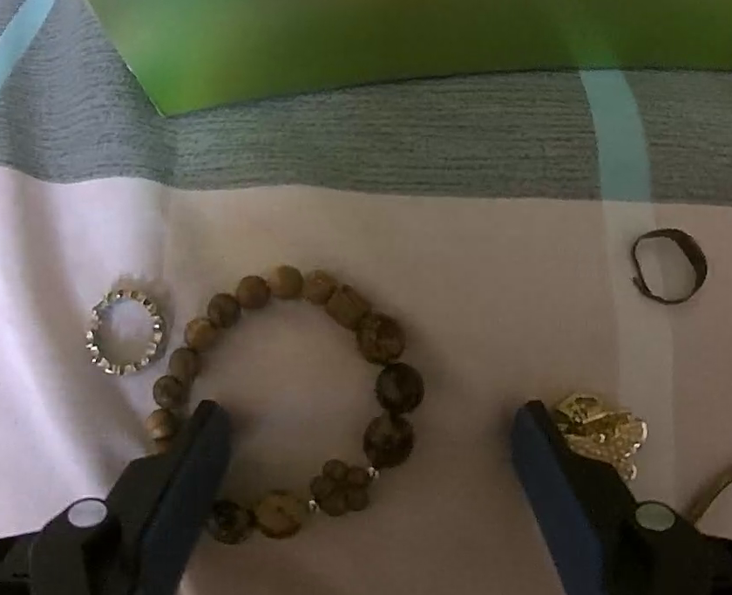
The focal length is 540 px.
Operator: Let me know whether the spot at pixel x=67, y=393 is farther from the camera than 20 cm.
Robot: no
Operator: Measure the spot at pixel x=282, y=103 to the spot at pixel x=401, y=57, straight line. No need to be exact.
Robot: 4 cm
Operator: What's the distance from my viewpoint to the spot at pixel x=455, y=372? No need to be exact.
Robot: 12 cm
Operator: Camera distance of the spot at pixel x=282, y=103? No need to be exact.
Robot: 14 cm
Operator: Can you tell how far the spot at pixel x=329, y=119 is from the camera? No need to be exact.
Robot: 14 cm
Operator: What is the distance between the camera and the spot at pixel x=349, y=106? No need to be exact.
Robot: 14 cm
